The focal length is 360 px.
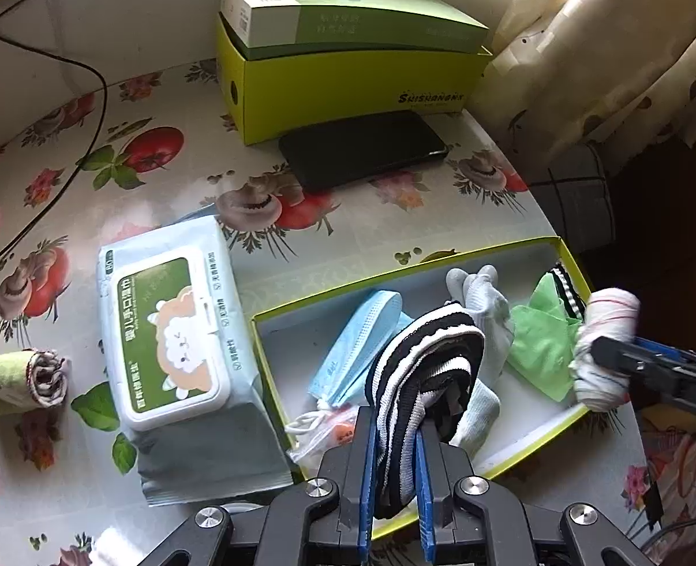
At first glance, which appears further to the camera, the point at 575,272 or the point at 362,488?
the point at 575,272

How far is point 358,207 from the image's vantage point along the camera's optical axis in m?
0.306

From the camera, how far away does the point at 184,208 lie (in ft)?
0.916

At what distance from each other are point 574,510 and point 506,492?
17 millimetres

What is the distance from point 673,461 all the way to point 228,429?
1010 millimetres

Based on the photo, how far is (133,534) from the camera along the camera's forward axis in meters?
0.165

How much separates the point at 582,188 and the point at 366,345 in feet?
2.134

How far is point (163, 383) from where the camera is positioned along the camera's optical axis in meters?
0.157

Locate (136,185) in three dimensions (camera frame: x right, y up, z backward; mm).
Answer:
(-200, 96, -283)

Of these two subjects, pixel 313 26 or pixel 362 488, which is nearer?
pixel 362 488

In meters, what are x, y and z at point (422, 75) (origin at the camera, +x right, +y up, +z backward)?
(0.070, 0.221, -0.324)

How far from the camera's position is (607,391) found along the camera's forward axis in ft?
0.564

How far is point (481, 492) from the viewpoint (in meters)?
0.067

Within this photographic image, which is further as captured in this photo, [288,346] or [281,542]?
[288,346]

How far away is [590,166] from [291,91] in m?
0.658

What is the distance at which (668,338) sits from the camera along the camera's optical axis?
2.103ft

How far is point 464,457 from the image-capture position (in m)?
0.086

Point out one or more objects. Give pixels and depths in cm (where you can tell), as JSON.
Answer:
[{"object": "wet wipes pack", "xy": [171, 338], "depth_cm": 16.8}, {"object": "rolled green towel", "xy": [5, 382]}, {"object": "blue face mask", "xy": [356, 345], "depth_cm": 21.7}, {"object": "table", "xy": [173, 112], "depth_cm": 33.1}, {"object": "green-and-white box", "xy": [347, 15]}, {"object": "green cloth", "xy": [543, 345], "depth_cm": 24.6}]
